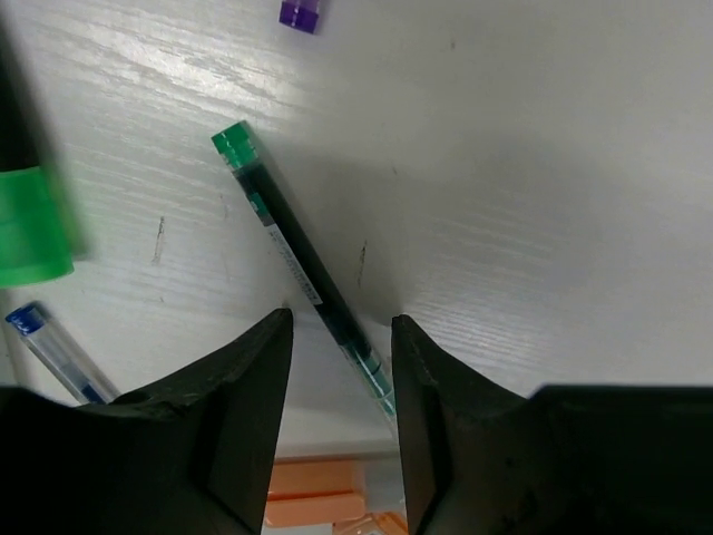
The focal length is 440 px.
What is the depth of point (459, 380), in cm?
8.7
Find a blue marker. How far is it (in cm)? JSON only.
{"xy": [58, 351], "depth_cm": 15.0}
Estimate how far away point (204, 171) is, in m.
0.129
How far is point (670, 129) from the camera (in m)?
0.131
